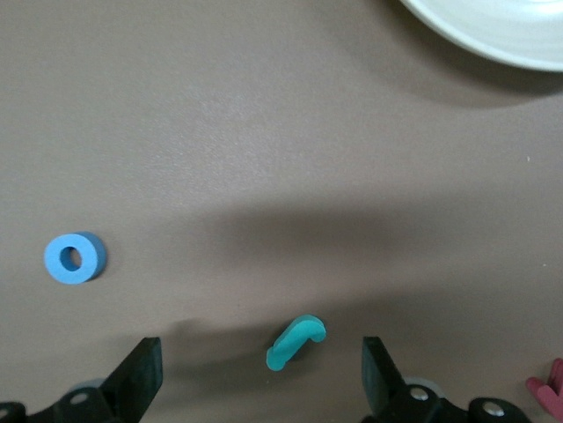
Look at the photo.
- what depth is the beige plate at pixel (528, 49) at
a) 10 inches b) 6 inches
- b
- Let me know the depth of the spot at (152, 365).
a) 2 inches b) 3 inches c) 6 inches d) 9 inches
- c
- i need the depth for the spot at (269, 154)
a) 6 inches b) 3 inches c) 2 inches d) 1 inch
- a
